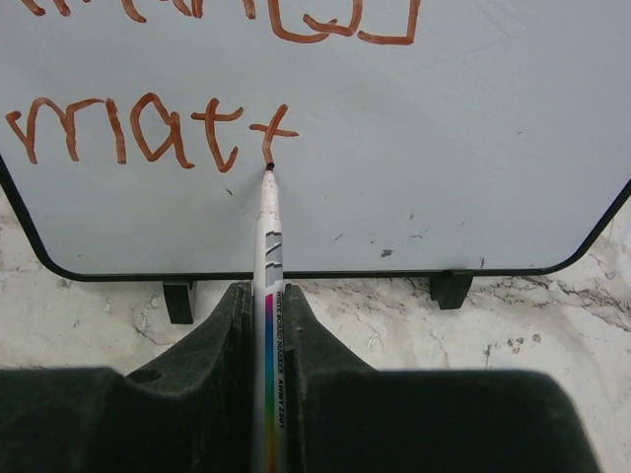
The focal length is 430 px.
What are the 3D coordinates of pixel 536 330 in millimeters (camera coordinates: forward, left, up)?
(287, -144, -62)

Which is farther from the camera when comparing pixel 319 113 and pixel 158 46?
pixel 319 113

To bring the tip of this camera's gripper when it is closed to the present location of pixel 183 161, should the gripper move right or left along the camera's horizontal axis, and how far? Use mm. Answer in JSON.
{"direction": "left", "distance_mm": 41}

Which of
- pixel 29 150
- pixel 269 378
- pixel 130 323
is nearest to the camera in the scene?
pixel 269 378

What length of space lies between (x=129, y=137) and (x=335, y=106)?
0.279 feet

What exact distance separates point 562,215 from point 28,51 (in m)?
0.250

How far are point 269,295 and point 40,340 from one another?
0.583ft

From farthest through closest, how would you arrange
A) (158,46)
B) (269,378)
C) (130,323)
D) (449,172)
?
(130,323) → (449,172) → (158,46) → (269,378)

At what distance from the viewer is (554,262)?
256 mm

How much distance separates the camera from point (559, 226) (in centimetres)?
23.4

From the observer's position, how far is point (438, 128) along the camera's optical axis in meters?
0.185

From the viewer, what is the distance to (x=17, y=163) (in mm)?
171

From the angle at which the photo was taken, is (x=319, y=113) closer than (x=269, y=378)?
No

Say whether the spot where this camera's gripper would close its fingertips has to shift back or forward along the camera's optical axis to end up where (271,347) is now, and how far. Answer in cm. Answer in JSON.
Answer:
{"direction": "back", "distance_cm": 3.2}

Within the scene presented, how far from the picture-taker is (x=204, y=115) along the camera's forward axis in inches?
6.59

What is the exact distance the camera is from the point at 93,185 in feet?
0.603

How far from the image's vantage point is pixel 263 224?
0.160 metres

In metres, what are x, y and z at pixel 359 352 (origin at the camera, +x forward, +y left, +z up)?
(0.264, -0.026, -0.071)

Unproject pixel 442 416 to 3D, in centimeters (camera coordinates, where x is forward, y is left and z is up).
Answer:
(3.2, -0.9, -1.3)

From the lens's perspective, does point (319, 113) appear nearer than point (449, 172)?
Yes

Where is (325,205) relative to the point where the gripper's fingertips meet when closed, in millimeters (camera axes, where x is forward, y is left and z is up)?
(59, -20, 36)

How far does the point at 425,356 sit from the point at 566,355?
97 mm

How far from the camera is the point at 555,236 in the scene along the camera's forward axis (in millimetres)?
241

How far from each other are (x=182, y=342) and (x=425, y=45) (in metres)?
0.134

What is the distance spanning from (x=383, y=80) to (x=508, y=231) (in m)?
0.117

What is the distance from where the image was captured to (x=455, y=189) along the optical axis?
20.9 centimetres

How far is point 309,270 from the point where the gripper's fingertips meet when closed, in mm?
91
